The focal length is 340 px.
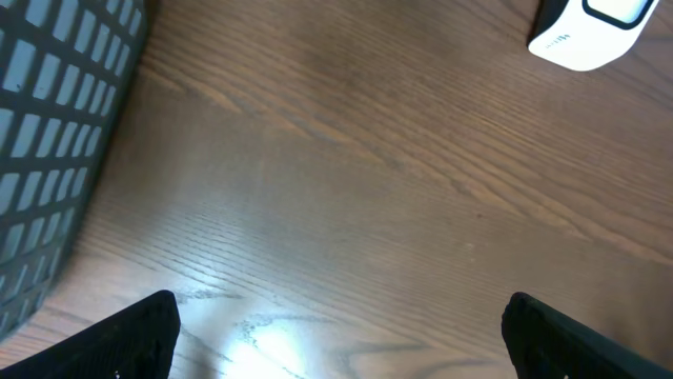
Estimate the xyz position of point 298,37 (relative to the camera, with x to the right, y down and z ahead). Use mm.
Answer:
(-42, -160, 357)

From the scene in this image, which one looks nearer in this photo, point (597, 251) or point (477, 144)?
point (477, 144)

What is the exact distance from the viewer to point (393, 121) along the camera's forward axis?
37.9cm

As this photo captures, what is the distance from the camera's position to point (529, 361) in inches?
3.34

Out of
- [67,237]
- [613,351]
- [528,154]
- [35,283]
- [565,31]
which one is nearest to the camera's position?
[613,351]

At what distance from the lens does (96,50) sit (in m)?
0.238

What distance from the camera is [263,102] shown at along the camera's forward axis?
35.5 cm

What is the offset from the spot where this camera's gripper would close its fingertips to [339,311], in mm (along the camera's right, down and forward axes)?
(2, 102, 288)

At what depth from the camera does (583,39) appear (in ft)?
1.174

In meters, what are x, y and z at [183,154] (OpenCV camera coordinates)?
(-0.157, -0.036, 0.345)

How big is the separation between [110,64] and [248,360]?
313mm

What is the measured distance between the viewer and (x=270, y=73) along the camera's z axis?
35.4 centimetres

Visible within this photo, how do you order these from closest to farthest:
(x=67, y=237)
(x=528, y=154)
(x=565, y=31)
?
(x=67, y=237), (x=565, y=31), (x=528, y=154)

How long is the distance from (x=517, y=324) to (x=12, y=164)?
0.854ft

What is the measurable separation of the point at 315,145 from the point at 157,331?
291 mm

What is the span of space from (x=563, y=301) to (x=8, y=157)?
55.3 cm

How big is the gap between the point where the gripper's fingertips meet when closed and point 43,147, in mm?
234

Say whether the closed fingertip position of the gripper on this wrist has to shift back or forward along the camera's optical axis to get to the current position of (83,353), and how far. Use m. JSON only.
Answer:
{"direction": "back", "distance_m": 0.031}

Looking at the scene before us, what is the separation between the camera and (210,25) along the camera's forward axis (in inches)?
13.45

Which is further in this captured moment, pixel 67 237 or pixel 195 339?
pixel 195 339

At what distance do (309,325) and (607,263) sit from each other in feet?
1.281

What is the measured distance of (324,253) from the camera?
1.233ft

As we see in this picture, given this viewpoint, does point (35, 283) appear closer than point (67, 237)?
Yes

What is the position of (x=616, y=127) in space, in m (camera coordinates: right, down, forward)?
(0.355, -0.079, 0.430)

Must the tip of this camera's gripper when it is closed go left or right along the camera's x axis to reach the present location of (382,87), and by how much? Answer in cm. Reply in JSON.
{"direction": "right", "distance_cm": 4.9}

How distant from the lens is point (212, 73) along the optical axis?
0.345 metres

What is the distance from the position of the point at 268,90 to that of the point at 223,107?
0.163 feet
